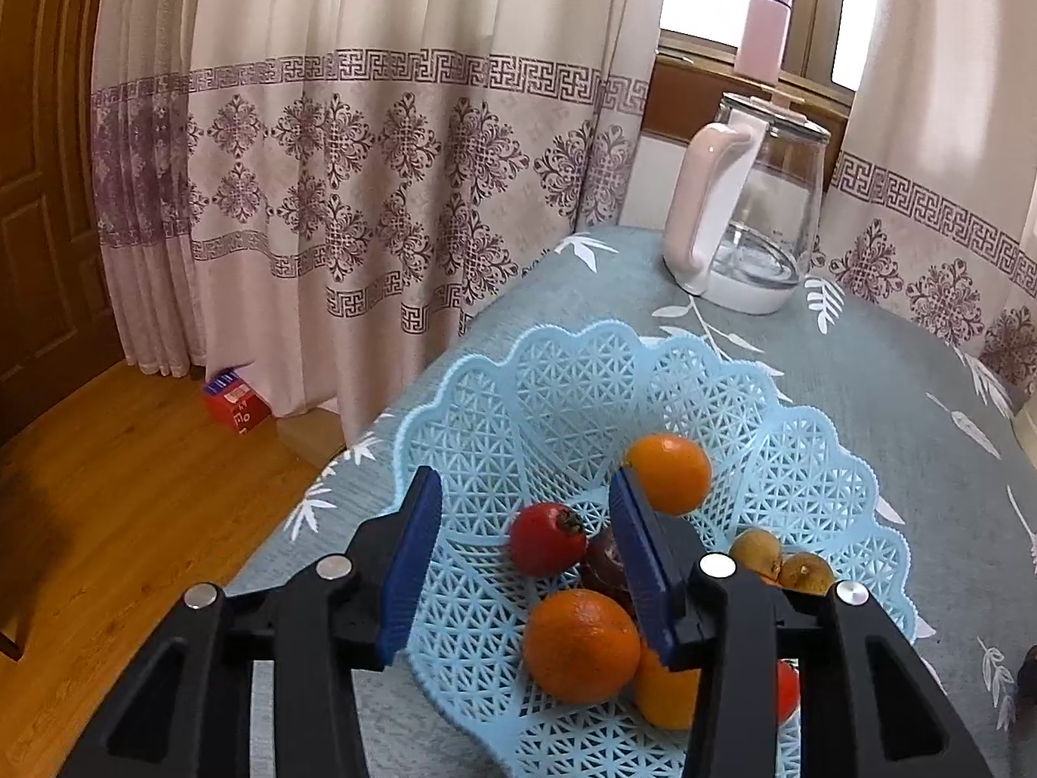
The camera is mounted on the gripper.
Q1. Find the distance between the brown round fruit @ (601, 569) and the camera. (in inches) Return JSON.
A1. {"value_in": 5.8}

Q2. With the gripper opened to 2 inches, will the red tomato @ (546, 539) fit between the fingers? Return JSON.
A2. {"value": true}

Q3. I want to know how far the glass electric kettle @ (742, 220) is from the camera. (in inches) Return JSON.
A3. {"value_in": 14.8}

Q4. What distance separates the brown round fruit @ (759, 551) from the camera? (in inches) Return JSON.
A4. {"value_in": 6.7}

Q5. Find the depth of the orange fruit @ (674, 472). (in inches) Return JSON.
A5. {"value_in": 7.5}

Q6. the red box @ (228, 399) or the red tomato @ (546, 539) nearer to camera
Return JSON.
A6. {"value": "red tomato"}

